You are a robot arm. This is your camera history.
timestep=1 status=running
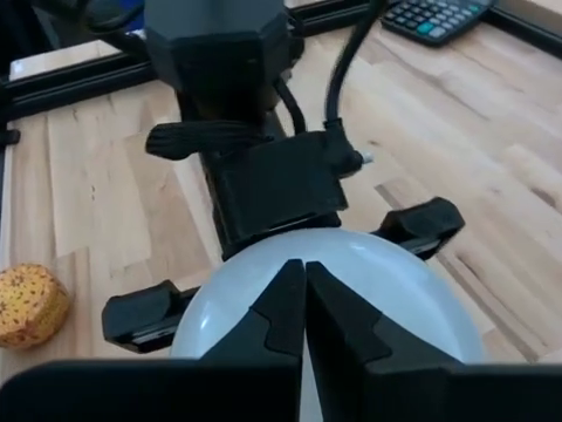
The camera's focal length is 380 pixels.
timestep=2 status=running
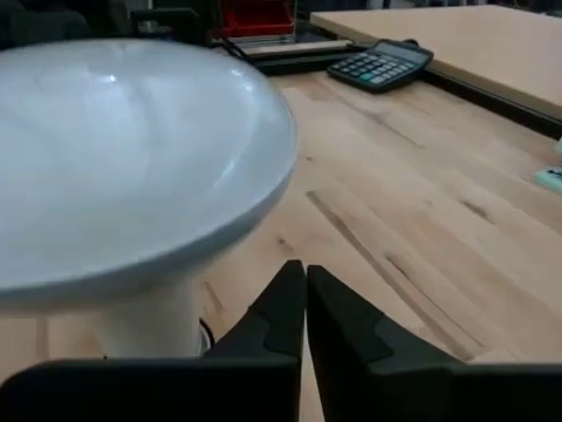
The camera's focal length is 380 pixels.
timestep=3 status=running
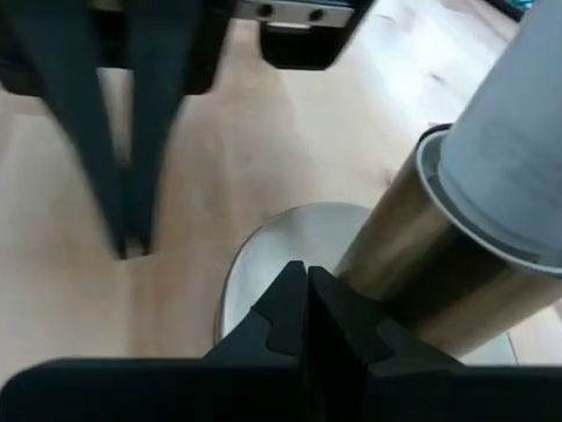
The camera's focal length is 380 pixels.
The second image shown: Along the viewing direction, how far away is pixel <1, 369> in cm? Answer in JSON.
{"answer_cm": 16.3}
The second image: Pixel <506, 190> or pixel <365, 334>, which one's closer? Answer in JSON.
{"answer": "pixel <365, 334>"}
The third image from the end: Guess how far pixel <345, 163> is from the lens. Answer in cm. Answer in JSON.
{"answer_cm": 15.1}
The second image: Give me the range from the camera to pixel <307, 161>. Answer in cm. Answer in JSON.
{"answer_cm": 30.6}
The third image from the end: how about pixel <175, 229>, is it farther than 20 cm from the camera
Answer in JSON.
{"answer": true}
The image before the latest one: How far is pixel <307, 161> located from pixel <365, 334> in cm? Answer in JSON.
{"answer_cm": 24.7}
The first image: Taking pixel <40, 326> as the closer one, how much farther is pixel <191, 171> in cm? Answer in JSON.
{"answer_cm": 9.2}
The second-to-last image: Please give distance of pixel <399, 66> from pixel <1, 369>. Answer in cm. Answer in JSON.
{"answer_cm": 43.4}
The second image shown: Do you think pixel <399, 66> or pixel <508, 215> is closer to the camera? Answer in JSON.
{"answer": "pixel <508, 215>"}
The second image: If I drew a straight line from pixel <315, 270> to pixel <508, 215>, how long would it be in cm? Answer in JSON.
{"answer_cm": 22.3}
